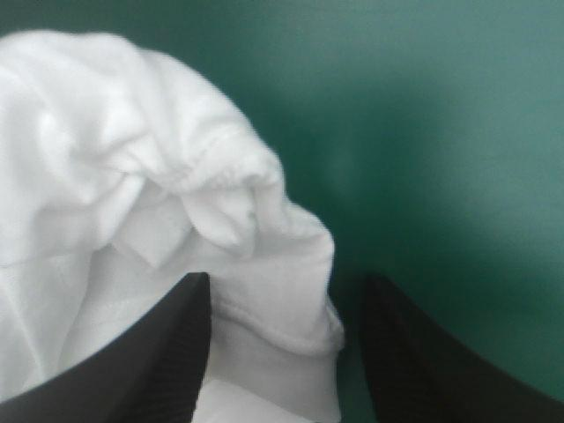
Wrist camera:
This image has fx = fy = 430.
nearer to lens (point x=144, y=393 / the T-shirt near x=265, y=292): Point x=144, y=393
